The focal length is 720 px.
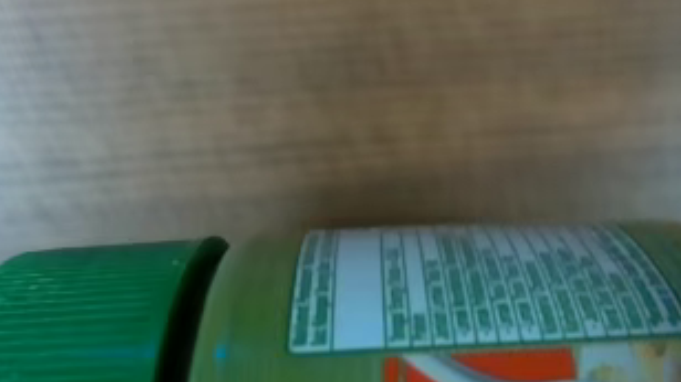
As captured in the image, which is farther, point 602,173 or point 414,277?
point 602,173

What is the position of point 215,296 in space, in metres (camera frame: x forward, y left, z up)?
(0.076, 0.013, -0.011)

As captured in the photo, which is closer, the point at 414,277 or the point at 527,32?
the point at 414,277

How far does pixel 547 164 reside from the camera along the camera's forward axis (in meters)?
0.15

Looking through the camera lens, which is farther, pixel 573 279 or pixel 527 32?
pixel 527 32

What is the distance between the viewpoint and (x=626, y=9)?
14.3 cm

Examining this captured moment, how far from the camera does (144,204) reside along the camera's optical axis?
0.485 ft

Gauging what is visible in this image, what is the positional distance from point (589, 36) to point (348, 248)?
0.09 m

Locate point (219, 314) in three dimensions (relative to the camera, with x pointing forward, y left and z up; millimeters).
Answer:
(73, 12, -12)

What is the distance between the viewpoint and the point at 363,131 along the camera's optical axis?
14.6cm

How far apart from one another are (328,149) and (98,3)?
0.05 m

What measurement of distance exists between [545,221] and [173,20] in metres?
0.09

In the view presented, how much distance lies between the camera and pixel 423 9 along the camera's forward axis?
14.4 cm

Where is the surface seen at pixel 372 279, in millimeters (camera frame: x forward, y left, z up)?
(74, -4, -9)

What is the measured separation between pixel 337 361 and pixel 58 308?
0.03 m

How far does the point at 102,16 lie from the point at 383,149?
6.0 centimetres

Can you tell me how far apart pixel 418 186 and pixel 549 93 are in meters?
0.03

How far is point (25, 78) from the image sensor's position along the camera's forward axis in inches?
5.72

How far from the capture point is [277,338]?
0.224 feet

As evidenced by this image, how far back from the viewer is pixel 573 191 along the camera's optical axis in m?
0.15

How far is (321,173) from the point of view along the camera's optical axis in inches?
5.79
